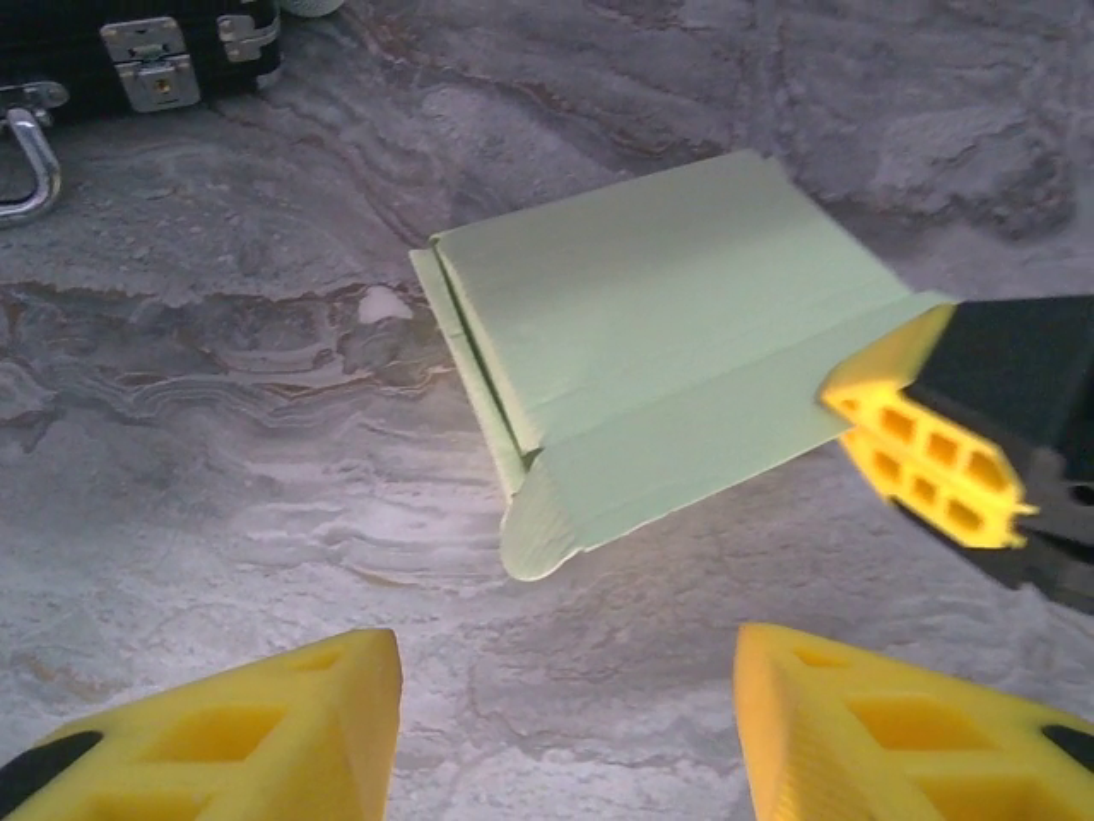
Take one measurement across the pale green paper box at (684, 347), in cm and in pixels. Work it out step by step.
Physical span ≈ 15.8 cm
Edges: (476, 410), (900, 282)
Apparent span = √((900 − 476)² + (410 − 282)²) = 443 px
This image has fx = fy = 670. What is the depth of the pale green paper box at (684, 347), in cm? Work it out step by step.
Depth = focal length × physical span ÷ apparent span = 670 × 15.8 ÷ 443 = 23.9 cm
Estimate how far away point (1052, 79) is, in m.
0.47
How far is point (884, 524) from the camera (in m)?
0.30
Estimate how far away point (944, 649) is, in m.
0.28
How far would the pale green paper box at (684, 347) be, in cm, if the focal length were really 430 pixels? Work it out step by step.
Depth = focal length × physical span ÷ apparent span = 430 × 15.8 ÷ 443 = 15.3 cm
